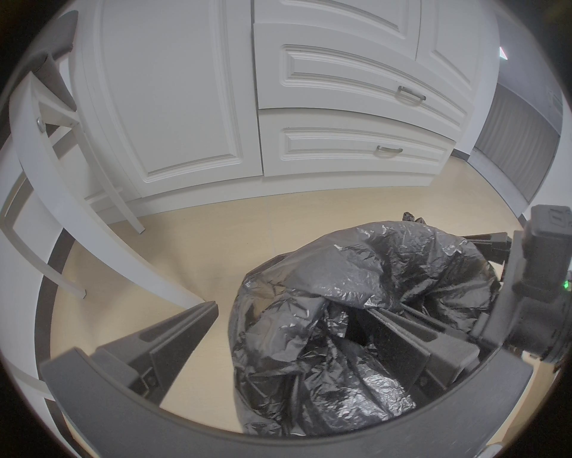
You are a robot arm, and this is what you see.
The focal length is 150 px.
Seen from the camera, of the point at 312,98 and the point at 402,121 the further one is the point at 402,121.
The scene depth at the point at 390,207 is 18.8 inches.
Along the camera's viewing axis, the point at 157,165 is 12.7 inches out.
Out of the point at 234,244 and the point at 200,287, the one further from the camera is the point at 234,244.
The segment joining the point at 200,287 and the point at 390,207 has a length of 24.5 inches.
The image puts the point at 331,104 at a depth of 11.2 inches.
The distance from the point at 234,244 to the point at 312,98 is 15.4 inches.
